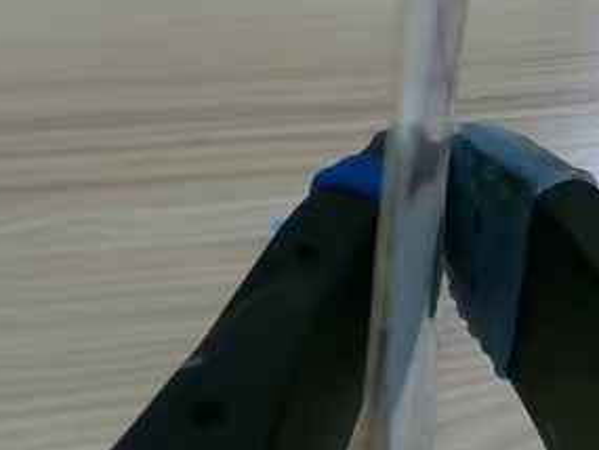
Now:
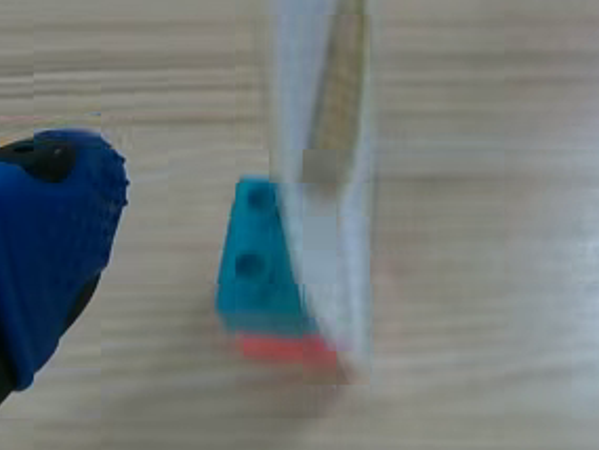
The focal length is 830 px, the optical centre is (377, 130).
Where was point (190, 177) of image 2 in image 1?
[60, 259]
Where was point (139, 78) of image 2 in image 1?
[10, 151]
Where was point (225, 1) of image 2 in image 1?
[103, 65]
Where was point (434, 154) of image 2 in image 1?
hidden
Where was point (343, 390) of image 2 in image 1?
out of view
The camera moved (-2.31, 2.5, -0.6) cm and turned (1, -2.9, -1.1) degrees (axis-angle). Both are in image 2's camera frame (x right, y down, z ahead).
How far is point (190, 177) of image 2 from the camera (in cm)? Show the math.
Match in image 1: (60, 259)
Lens distortion: small
Corrected for the turn = (60, 259) rotated by (-1, 2.9, 1.1) degrees = (104, 266)
Parallax in y = 266 - 177 = 89 px
Pixels from centre = 266 - 130 = 136 px
Depth = (focal length × move down - pixels from centre × move ahead) / parallax = (830 × 2.5 - 136 × (-0.6)) / 89 = (2075 - (-81.6)) / 89 = 2156.6 / 89 = 24.2 cm
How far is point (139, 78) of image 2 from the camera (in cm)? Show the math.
Match in image 1: (10, 151)
Lens distortion: small
Corrected for the turn = (10, 151) rotated by (-1, 2.9, 1.1) degrees = (59, 158)
Parallax in x = 59 - 139 = -80 px
Pixels from centre = 59 - 377 = -318 px
Depth = (focal length × move right - pixels from centre × move ahead) / parallax = (830 × (-2.31) - (-318) × (-0.6)) / (-80) = (-1917.3 - 190.8) / (-80) = -2108.1 / (-80) = 26.4 cm
